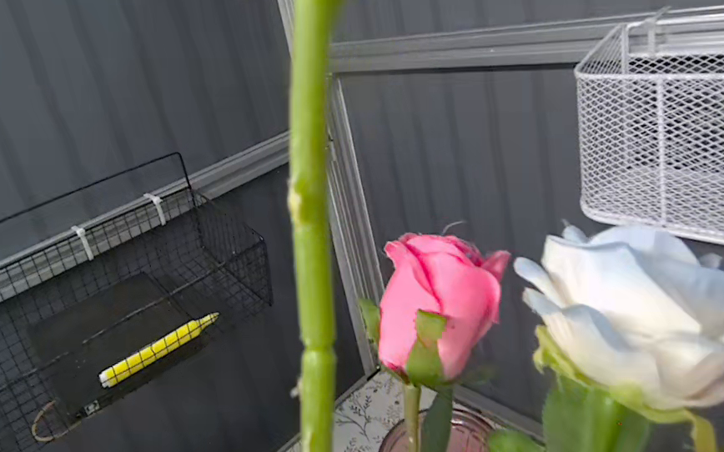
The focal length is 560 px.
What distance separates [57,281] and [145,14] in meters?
0.298

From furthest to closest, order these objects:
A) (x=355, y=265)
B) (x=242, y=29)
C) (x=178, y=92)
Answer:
1. (x=355, y=265)
2. (x=242, y=29)
3. (x=178, y=92)

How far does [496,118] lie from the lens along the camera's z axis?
2.050 feet

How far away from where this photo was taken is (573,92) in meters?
0.551

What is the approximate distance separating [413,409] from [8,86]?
52.4 cm

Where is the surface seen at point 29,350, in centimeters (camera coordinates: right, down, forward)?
(-35.8, 12.4, 58.1)

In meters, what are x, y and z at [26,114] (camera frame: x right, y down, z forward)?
(-0.351, -0.109, 0.553)

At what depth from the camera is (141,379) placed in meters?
0.530

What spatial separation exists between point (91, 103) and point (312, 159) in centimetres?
61.1

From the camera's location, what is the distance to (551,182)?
24.06 inches

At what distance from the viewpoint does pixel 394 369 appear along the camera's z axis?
0.786 ft

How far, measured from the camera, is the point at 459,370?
0.786 feet

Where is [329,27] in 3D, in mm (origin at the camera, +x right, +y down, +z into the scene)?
(-4, -23, 68)

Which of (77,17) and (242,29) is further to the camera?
(242,29)

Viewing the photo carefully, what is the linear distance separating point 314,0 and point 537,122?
562mm

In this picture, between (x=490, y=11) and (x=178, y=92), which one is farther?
(x=178, y=92)

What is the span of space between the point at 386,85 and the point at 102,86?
34.4cm

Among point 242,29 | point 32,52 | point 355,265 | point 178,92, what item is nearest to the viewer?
point 32,52

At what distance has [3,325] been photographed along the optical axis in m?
0.563

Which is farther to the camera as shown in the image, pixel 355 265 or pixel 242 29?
pixel 355 265

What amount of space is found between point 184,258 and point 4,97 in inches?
10.21

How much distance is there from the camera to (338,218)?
0.859 metres

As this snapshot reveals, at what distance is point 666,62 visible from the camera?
0.451 m
